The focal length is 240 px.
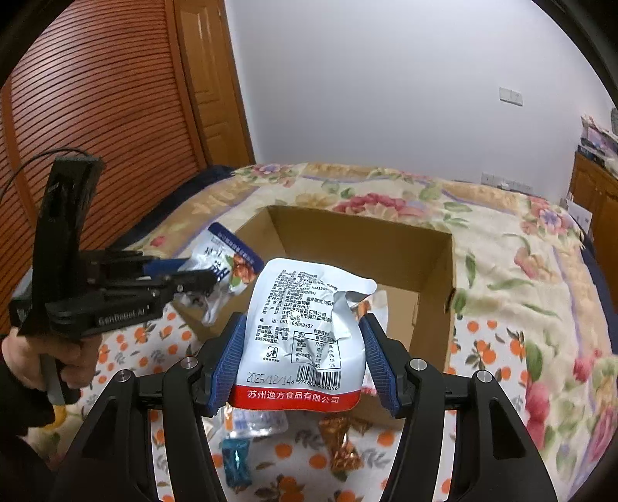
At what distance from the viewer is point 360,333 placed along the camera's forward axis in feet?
0.36

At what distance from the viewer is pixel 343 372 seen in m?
0.10

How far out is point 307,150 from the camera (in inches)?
67.22

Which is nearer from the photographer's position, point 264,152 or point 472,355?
point 472,355

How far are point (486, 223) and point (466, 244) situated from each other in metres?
0.16

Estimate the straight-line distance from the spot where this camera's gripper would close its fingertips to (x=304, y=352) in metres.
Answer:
0.03

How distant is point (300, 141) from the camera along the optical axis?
168.8 centimetres

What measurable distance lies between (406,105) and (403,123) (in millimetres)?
129

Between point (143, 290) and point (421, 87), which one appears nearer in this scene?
point (143, 290)

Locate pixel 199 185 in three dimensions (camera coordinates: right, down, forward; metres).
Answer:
(-0.376, -0.255, 0.782)

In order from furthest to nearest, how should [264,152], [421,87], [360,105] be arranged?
[264,152] → [360,105] → [421,87]

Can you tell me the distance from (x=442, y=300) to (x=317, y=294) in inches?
7.63

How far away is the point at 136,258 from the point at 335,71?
1.65 meters

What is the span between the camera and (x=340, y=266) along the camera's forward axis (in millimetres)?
414

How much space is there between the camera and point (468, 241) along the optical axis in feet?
1.57

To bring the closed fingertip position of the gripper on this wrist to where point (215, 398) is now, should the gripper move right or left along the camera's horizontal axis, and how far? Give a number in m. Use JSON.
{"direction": "left", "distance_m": 0.030}

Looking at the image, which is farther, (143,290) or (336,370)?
(143,290)

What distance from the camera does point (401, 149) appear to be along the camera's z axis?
4.562 ft

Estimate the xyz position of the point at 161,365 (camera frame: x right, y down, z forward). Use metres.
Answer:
(-0.232, 0.180, 0.310)

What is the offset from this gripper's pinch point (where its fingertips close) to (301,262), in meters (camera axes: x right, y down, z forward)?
(-0.002, -0.033, 0.012)

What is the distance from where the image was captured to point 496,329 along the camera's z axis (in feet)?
0.88

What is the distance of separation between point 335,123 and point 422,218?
1222mm

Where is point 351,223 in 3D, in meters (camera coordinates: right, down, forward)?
(0.074, -0.049, 0.352)

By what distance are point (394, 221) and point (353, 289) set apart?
230mm

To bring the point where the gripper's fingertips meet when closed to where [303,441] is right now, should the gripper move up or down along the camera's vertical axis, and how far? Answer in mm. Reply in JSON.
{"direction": "down", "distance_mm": 180}

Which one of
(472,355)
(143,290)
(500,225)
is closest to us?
(143,290)

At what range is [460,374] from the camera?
0.786ft
